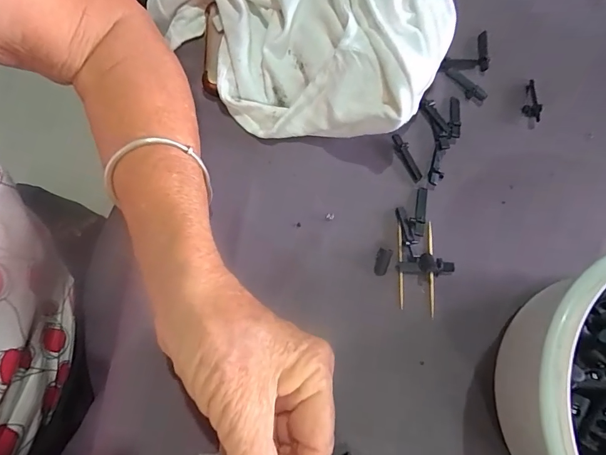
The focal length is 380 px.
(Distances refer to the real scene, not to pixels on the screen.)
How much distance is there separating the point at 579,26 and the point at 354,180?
0.22 meters

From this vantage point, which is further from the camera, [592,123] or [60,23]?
[592,123]

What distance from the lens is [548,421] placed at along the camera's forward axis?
0.16 meters

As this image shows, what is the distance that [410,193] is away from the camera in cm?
26.3

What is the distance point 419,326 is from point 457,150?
125 mm

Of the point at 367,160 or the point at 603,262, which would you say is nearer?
the point at 603,262

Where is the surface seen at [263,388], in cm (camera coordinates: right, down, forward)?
(-1.7, 6.8, 16.3)

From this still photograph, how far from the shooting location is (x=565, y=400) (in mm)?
160

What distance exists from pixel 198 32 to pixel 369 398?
0.925ft

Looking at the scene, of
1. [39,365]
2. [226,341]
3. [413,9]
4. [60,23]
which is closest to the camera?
[226,341]

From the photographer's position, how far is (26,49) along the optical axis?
0.674 ft

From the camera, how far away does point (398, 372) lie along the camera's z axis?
0.23 m

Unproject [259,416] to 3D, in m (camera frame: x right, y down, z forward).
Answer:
(-0.018, 0.077, 0.157)

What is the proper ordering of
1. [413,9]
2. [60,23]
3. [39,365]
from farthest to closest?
[39,365]
[413,9]
[60,23]

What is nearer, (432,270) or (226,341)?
(226,341)

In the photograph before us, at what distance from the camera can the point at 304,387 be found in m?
0.18

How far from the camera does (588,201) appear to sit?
0.27 m

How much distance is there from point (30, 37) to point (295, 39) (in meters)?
0.15

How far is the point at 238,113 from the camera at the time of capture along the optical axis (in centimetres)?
27.2

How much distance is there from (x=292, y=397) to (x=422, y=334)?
0.10m

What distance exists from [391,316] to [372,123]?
0.12 metres

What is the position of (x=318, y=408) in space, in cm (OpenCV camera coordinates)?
(0.7, 8.5, 17.9)

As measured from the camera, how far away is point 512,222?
0.26 meters
